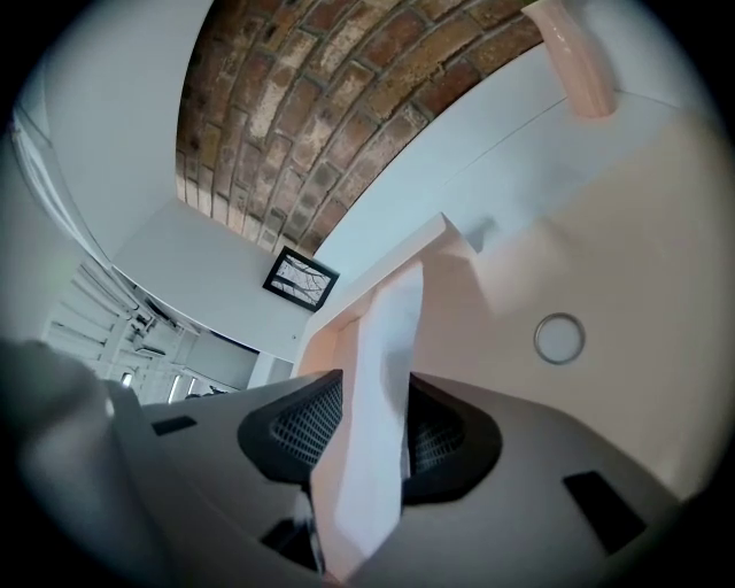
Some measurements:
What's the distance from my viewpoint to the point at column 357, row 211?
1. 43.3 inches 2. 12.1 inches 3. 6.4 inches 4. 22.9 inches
2
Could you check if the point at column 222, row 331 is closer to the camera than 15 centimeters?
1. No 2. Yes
1
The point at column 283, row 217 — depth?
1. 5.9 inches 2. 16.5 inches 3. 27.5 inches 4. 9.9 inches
2
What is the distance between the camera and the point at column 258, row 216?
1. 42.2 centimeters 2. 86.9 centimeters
1
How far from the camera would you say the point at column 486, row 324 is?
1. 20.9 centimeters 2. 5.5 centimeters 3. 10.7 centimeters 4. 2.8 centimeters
3
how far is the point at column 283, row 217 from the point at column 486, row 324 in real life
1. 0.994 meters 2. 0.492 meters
2
